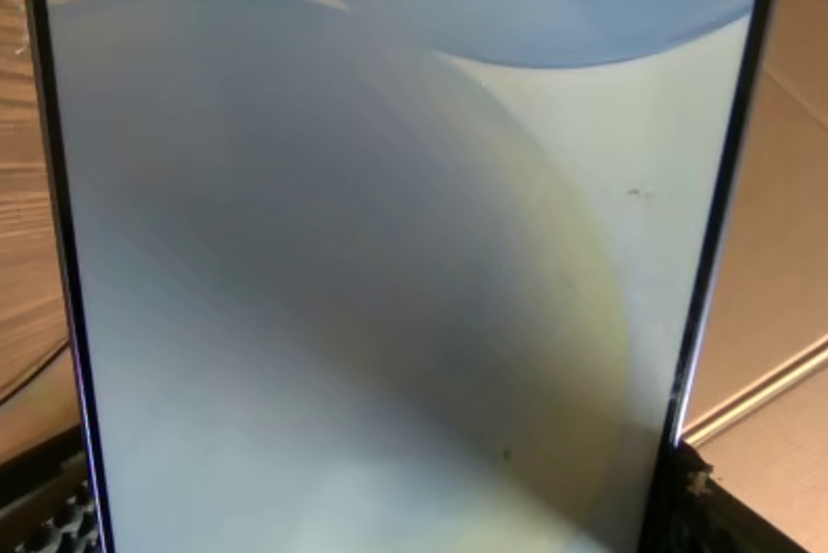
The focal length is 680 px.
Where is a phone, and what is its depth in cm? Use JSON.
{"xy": [397, 86], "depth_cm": 6.5}
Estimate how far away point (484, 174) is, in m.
0.069
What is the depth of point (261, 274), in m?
0.072
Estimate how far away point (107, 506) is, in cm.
8.3
